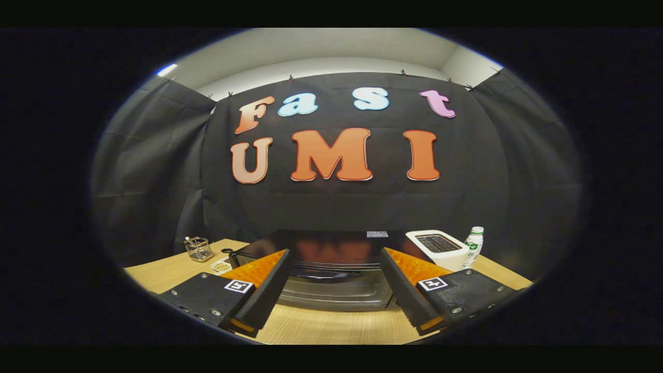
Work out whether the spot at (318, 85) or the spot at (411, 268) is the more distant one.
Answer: The spot at (318, 85).
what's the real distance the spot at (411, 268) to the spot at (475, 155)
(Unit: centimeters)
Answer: ~88.8 centimetres.
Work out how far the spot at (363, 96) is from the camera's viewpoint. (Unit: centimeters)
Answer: ~67.9 centimetres.
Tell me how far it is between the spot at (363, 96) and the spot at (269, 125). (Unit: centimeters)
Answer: ~50.7 centimetres.
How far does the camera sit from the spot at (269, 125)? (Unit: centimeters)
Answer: ~76.7 centimetres.
